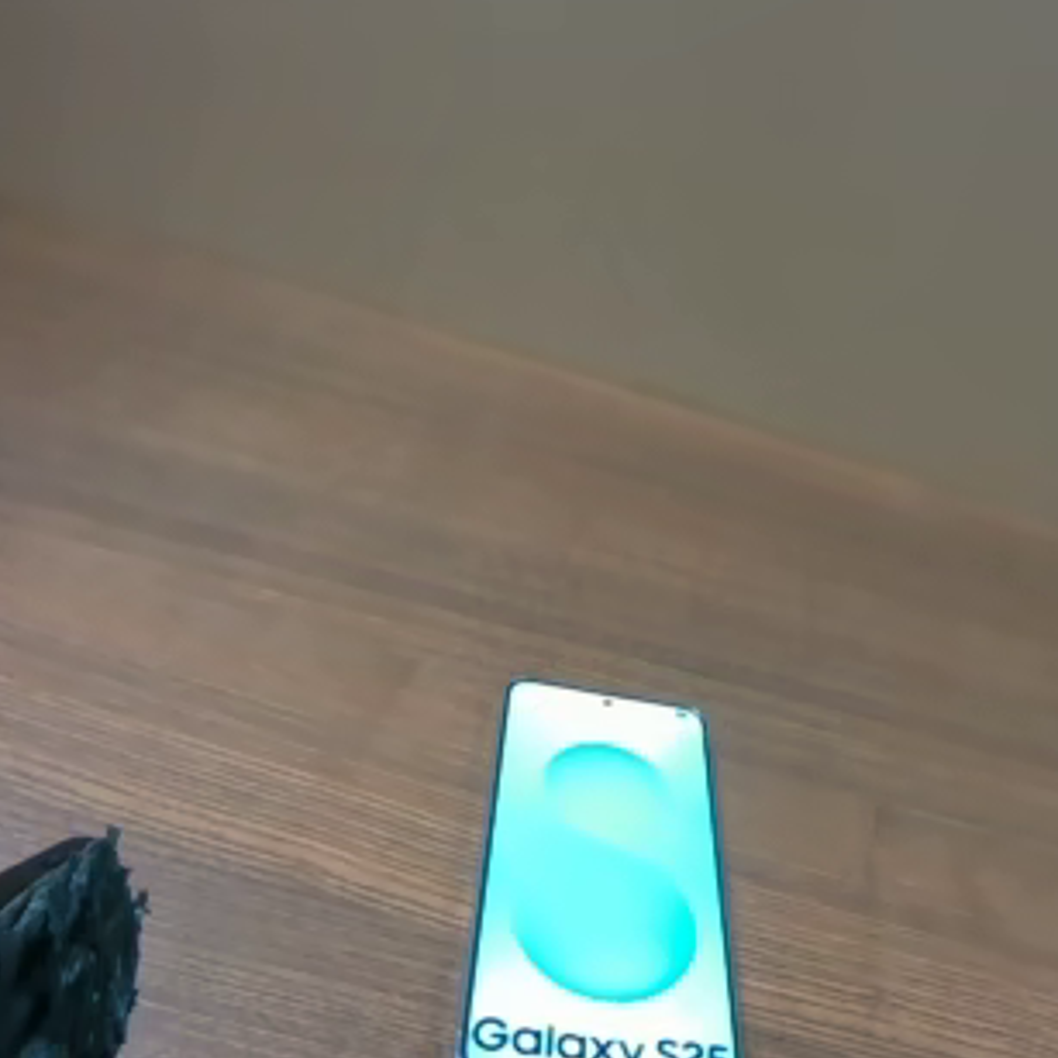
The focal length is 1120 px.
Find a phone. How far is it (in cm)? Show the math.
Location: (601, 970)
Edges: (479, 888), (726, 913)
Span in the image = √((726 − 479)² + (913 − 888)²) = 248 px
Actual span ≈ 7.0 cm
Distance = focal length × actual span / span in the image = 1120 × 7.0 / 248 = 31.6 cm
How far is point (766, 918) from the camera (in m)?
0.33
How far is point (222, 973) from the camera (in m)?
0.27
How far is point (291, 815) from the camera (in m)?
0.31
